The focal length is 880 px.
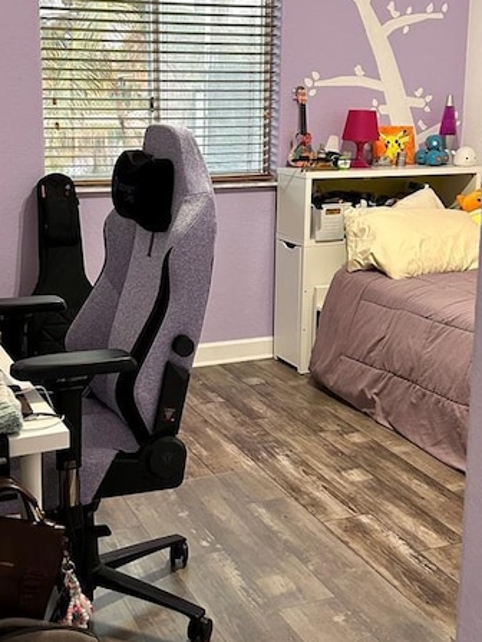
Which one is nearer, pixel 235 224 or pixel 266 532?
pixel 266 532

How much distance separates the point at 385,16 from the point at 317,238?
124 centimetres

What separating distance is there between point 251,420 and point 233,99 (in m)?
1.64

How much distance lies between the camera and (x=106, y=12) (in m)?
3.99

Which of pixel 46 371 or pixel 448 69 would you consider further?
pixel 448 69

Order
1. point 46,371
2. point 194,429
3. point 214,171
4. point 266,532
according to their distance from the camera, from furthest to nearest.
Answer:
point 214,171, point 194,429, point 266,532, point 46,371

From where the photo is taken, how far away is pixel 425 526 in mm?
2885

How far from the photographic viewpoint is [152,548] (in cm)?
250

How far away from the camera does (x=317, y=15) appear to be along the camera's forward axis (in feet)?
14.1

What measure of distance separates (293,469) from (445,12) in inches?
106

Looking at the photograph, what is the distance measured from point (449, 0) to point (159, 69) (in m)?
1.64

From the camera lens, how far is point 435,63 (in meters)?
4.64

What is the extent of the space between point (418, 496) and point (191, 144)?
1622mm

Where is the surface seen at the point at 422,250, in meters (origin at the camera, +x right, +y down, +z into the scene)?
(0.84, -0.33, 4.02)

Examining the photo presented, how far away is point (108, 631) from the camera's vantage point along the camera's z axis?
230 centimetres

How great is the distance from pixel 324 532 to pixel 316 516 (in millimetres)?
111

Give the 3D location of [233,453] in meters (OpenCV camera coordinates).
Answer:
(-0.03, 0.51, 3.42)

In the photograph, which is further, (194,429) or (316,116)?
(316,116)

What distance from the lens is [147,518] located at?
2.90m

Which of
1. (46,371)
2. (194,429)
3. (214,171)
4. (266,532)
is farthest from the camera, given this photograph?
(214,171)

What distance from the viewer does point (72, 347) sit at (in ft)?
7.65

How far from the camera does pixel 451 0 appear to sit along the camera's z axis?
4.59m

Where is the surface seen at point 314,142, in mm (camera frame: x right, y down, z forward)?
(381, -922, 4477)
